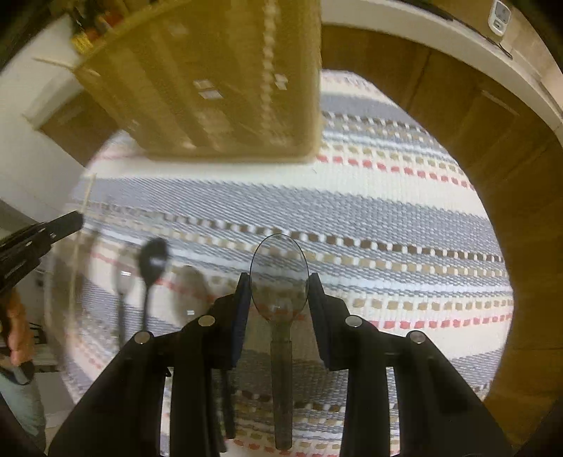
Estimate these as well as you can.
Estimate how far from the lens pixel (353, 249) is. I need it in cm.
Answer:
It's about 15.7 cm away.
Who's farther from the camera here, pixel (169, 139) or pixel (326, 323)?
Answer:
Pixel (169, 139) is further away.
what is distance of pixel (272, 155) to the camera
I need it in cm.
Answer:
The depth is 18.4 cm.
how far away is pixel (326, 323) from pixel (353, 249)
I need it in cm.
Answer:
Approximately 8.7 cm.
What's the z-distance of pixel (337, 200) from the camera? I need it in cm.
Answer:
17.1 cm.
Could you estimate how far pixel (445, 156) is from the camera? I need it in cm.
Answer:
It's 16.9 cm away.
